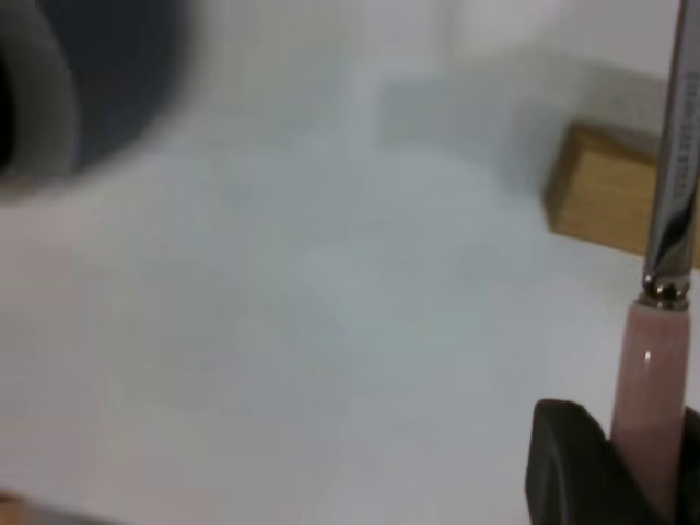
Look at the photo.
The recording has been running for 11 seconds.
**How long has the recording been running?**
It has been running for 11 seconds.

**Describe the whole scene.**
A black gripper at the lower right is at the pink handle of a shiny metal utensil, which runs up the right side. Behind it, a brown wooden block sits on a pale surface. A blurry, dark, rounded object is in the upper left corner.

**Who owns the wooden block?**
The photo can't tell.

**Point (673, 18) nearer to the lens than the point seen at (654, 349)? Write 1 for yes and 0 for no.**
0

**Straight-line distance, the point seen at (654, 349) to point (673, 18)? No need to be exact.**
approximately 142 mm

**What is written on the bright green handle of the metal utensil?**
The utensil's handle is pink, not bright green.

